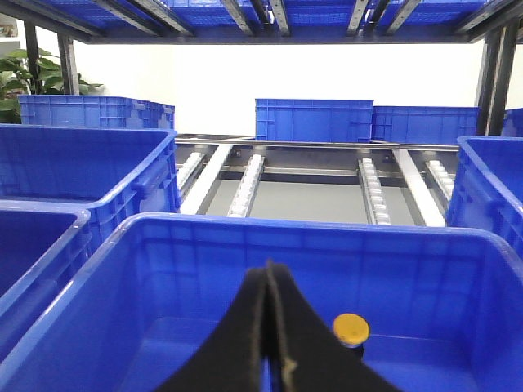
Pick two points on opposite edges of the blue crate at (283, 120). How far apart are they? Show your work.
Physical span ≈ 41.6 cm
Edge pixels: (255, 120), (371, 121)
Span in the image = √((371 - 255)² + (121 - 120)²) = 116 px
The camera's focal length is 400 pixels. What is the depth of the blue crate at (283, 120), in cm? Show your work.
Distance = focal length × physical span / span in the image = 400 × 41.6 / 116 = 143.4 cm
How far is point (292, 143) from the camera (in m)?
1.147
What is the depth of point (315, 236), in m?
0.470
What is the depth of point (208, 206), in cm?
89.3
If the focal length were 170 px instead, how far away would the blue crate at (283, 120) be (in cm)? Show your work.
Distance = focal length × physical span / span in the image = 170 × 41.6 / 116 = 61.0 cm
